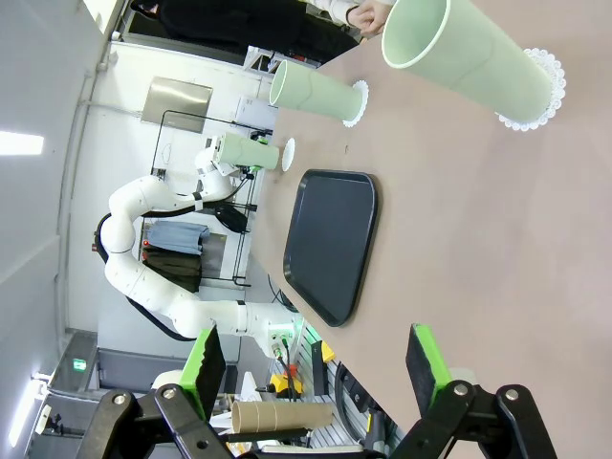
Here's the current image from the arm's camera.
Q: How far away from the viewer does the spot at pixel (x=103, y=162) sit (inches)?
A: 145
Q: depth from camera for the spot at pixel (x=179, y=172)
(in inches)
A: 159
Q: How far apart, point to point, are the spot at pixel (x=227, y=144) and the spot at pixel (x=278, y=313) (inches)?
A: 21
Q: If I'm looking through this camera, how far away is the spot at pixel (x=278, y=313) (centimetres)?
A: 109
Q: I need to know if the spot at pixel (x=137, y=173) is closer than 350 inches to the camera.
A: Yes
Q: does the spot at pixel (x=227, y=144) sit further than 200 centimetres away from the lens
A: No
